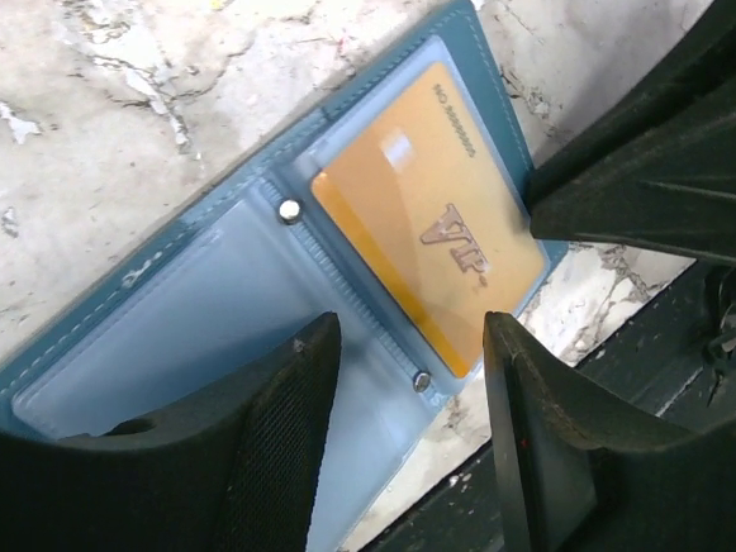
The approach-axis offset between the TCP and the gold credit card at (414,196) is 1.3 inches.
